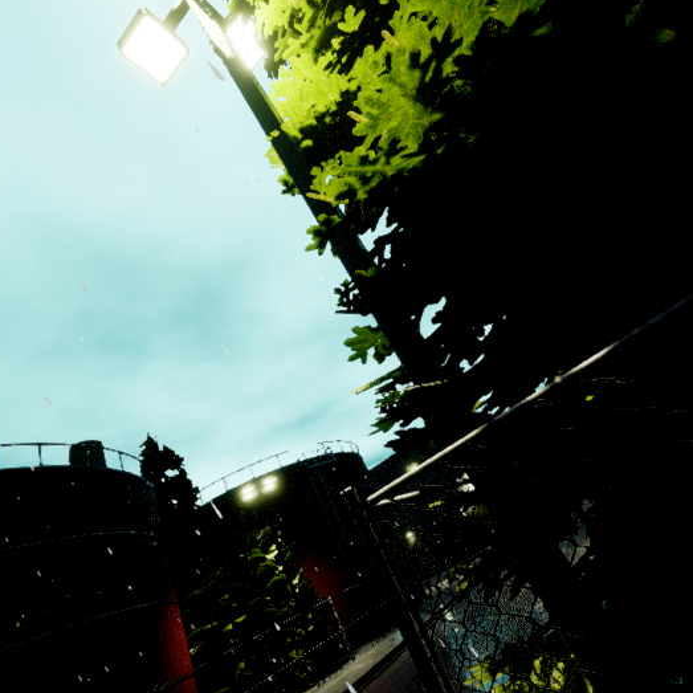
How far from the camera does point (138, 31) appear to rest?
558cm

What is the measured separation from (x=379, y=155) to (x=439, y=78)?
0.55m

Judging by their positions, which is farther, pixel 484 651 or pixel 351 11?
pixel 484 651

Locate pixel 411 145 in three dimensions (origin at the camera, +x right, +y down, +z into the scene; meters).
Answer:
(0.44, -1.36, 2.81)

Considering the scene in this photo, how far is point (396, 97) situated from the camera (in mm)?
2571

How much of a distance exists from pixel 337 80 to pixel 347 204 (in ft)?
5.76

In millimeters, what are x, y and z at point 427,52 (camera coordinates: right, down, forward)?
(482, -1755, 2472)

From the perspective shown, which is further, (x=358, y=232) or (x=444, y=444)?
(x=444, y=444)

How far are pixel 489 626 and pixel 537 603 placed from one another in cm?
187

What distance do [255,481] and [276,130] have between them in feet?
100

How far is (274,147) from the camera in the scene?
3857 mm

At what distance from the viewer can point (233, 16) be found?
567 cm

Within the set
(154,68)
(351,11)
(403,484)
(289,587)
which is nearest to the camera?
(403,484)

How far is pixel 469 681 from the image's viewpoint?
125 inches

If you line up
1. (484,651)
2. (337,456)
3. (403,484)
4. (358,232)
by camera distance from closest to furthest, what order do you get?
(403,484), (358,232), (484,651), (337,456)

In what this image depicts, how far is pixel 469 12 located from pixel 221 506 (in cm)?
3283

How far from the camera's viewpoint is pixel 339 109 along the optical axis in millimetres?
3829

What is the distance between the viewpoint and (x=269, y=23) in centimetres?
504

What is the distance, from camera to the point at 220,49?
470cm

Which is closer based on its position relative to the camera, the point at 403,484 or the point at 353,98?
the point at 403,484

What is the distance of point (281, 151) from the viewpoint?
3.80 metres

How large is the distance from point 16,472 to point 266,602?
14.7m

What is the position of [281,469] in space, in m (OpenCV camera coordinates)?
(-4.85, 9.18, 32.04)
